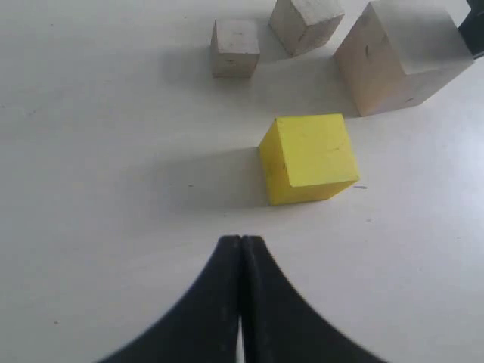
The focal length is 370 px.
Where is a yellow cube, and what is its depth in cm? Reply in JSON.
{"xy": [310, 158], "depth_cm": 29.3}
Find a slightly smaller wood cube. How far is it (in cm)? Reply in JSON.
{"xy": [235, 47], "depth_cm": 34.5}
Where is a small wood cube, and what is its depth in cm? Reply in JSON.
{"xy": [304, 21], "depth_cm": 36.0}
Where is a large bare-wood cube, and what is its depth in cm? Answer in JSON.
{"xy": [397, 57], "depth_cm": 32.4}
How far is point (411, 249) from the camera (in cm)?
34.8
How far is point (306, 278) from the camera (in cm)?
32.0
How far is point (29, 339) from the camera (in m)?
0.267
